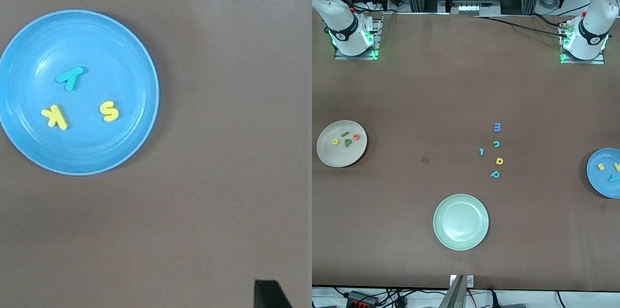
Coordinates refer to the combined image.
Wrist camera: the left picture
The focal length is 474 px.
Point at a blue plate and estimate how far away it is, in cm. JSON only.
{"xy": [118, 59], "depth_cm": 57.3}
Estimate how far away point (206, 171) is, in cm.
59.3
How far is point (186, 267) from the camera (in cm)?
61.2
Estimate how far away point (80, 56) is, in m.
0.57
